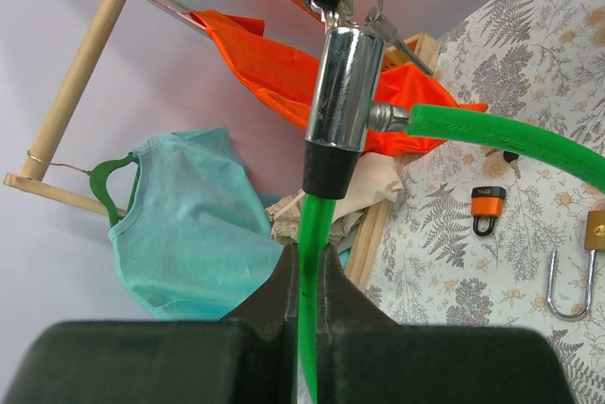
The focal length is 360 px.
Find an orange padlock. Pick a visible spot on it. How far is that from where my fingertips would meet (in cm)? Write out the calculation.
Where the fingertips would meet: pixel (311, 251), depth ≈ 14.9 cm
Orange padlock: pixel (486, 195), depth ≈ 51.9 cm
Ahead = object depth − fingertip depth = 51.9 − 14.9 = 37.0 cm
Right of the fingertips ≈ 24.8 cm
Down from the fingertips ≈ -3.3 cm
Distance = √(ahead² + right² + down²) = √(37.0² + 24.8² + (-3.3)²) = 44.7 cm
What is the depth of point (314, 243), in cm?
13.8
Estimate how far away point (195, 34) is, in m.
0.88
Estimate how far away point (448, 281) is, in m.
0.55
